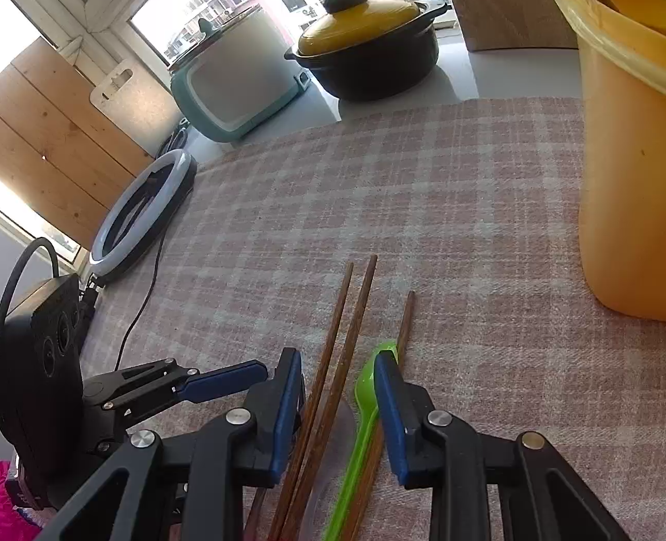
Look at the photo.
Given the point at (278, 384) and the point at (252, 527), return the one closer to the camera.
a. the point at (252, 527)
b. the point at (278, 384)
b
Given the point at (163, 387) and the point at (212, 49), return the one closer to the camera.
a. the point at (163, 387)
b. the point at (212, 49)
a
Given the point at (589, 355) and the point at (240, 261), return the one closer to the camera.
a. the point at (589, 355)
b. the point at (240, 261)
a
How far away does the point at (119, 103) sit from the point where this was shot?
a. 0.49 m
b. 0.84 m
a
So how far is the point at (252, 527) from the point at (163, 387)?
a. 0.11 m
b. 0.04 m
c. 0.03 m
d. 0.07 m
a
